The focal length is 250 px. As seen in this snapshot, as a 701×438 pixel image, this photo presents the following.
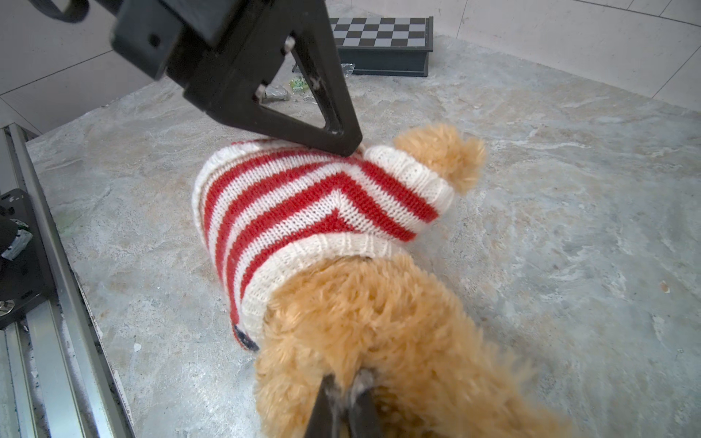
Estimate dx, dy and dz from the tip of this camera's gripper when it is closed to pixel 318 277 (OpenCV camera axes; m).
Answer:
(-0.006, -0.035, 0.002)

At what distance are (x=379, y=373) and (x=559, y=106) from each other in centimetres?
48.0

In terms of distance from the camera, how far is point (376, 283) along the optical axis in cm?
9.1

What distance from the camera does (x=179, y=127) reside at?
1.330 ft

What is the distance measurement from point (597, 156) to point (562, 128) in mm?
55

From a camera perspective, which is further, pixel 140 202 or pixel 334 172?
pixel 140 202

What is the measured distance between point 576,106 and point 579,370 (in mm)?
357

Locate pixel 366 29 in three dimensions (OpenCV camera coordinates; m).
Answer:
(0.053, -0.354, 0.452)

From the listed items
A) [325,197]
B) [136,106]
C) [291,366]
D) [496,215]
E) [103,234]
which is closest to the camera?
[291,366]

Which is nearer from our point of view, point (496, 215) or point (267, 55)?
point (267, 55)

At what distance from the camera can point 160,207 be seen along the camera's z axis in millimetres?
320

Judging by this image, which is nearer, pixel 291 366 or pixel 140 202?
pixel 291 366

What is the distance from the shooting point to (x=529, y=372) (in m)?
0.200

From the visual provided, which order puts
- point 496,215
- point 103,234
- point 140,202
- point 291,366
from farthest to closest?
1. point 140,202
2. point 103,234
3. point 496,215
4. point 291,366

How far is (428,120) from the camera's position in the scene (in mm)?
369

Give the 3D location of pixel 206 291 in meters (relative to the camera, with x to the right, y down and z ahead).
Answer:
(-0.136, 0.054, 0.256)

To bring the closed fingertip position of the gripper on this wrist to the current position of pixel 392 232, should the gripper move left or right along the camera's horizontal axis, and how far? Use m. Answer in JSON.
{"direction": "right", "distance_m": 0.027}

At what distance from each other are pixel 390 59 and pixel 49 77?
608 millimetres

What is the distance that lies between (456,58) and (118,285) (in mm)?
608

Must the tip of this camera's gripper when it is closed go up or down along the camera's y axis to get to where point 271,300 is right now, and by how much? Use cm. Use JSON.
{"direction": "up", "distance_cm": 2.6}

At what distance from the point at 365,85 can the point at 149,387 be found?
18.77 inches

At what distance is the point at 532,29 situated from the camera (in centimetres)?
43.2

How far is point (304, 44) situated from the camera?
0.112m

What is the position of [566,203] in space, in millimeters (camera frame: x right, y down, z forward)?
(259, -34, 279)

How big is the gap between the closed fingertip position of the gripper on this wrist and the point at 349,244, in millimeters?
48

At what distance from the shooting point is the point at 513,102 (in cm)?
37.8

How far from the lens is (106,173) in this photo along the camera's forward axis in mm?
362
